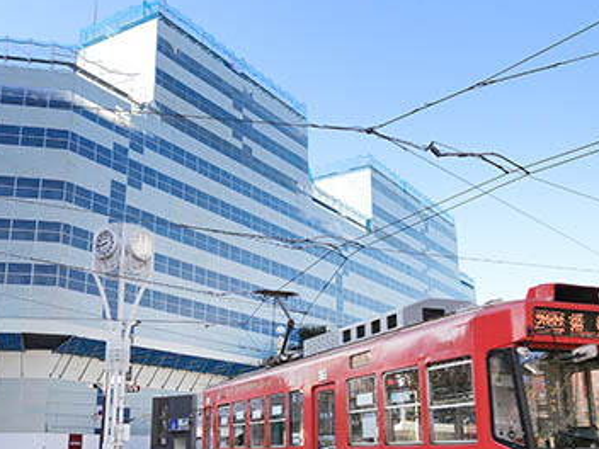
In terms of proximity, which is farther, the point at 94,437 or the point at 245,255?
the point at 245,255

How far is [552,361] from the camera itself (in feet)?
25.5

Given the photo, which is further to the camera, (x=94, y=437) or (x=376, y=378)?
(x=94, y=437)

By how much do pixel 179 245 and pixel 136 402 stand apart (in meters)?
12.1

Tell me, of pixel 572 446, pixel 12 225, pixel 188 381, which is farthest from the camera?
pixel 188 381

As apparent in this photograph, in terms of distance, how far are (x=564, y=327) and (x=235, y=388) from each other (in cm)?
923

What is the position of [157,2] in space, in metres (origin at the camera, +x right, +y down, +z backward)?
(-11.21, -17.51, -55.99)

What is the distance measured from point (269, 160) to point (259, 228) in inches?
295

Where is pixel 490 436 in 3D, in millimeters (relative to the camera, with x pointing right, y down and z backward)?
(2206, 2441, -7721)

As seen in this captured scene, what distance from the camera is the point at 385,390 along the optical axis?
32.2 feet

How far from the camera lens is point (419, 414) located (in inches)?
356

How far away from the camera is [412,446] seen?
29.6 ft

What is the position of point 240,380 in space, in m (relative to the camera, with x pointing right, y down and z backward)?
(-1.33, 3.53, -15.46)

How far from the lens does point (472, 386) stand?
8.11m

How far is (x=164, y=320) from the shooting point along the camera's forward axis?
48924 millimetres

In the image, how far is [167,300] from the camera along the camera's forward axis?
165 feet

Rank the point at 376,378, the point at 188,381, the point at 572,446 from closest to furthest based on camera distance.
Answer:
1. the point at 572,446
2. the point at 376,378
3. the point at 188,381

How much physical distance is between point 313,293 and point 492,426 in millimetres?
59789

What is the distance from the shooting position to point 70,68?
4924 centimetres

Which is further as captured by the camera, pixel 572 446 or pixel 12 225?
pixel 12 225

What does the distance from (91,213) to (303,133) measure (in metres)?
30.2

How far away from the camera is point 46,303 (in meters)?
43.4

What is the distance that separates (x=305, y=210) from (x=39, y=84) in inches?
1156
